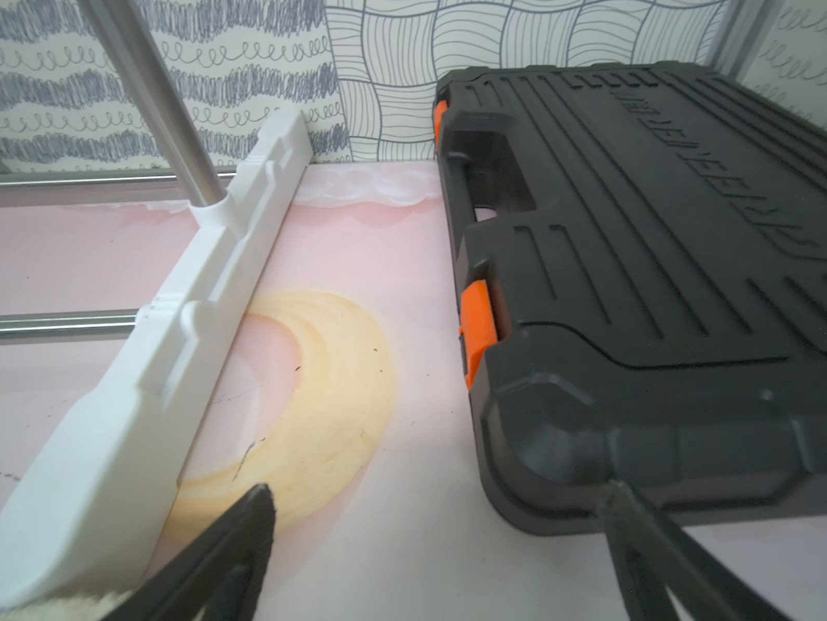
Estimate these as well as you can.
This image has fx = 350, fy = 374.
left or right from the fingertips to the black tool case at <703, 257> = right
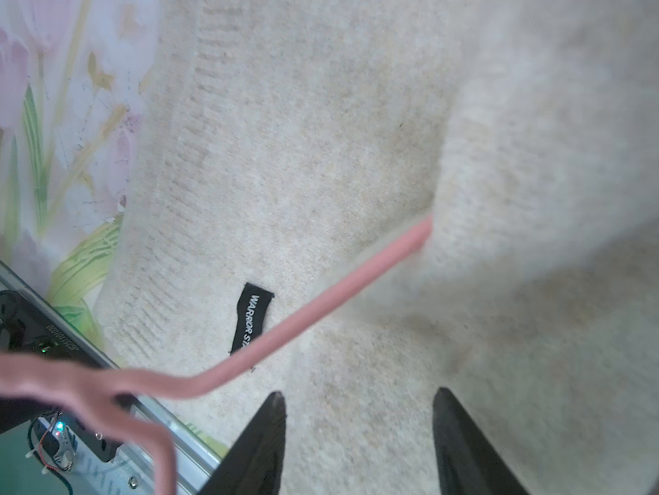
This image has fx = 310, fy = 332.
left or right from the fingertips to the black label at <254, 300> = left
